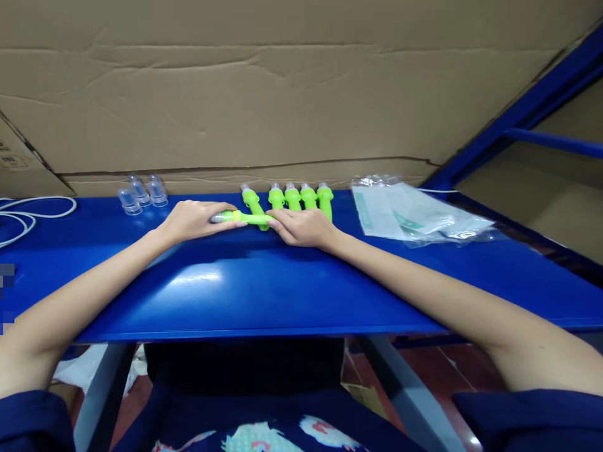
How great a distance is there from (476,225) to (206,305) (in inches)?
19.57

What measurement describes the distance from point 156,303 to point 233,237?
18.8cm

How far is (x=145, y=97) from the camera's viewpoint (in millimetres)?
251

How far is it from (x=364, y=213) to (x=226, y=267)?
0.333 metres

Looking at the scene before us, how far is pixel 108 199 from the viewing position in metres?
0.373

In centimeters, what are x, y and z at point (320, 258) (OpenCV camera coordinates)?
(2.7, 6.9, 36.2)

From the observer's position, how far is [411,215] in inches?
20.41

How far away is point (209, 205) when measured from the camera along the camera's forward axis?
267 mm

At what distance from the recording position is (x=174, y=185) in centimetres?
41.6

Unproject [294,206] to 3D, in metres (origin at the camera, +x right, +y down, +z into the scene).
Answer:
(-0.016, -0.055, 0.454)

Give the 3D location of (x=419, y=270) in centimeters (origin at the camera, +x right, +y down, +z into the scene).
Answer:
(13.8, 7.6, 33.8)

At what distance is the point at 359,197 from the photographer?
1.800 ft

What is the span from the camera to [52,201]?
0.285 m

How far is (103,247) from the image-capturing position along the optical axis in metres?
0.305

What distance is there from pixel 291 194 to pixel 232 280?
0.933 feet

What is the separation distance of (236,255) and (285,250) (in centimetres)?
8.6

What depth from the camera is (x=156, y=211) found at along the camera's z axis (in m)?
0.412

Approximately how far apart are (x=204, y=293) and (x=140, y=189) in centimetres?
32.5
